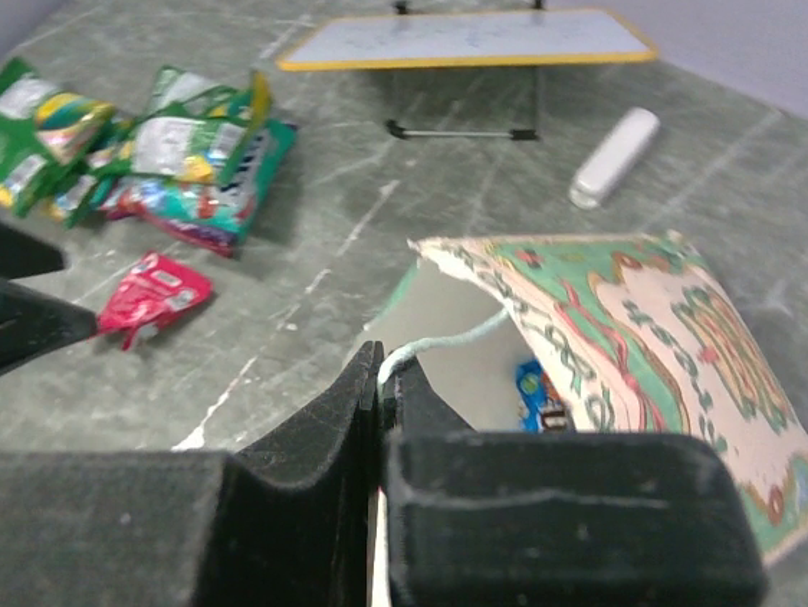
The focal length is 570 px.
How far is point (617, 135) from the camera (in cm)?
51.2
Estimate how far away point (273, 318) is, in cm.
51.3
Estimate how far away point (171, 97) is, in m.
0.531
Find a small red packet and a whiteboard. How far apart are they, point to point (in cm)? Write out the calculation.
Small red packet: pixel (161, 289), depth: about 52.3 cm
Whiteboard: pixel (522, 38), depth: about 48.1 cm
Difference across the image: about 39.1 cm
Depth difference = 52.3 - 48.1 = 4.2 cm
Straight-line distance = sqrt(difference across the image^2 + depth difference^2) = sqrt(39.1^2 + 4.2^2) = 39.3 cm
